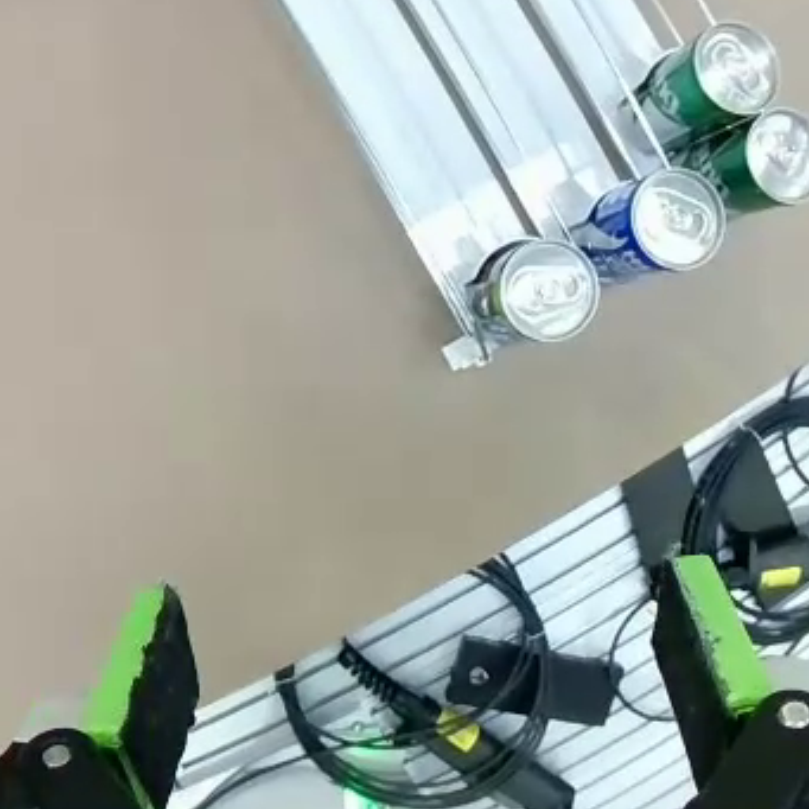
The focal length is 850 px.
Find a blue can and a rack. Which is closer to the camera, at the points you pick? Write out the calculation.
Blue can: at (660, 221), depth ≈ 41.1 cm
Rack: at (478, 36), depth ≈ 53.2 cm
Comparison: 41.1 < 53.2
Answer: blue can
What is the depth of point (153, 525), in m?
0.555
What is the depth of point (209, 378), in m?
0.549
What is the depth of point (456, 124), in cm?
53.6
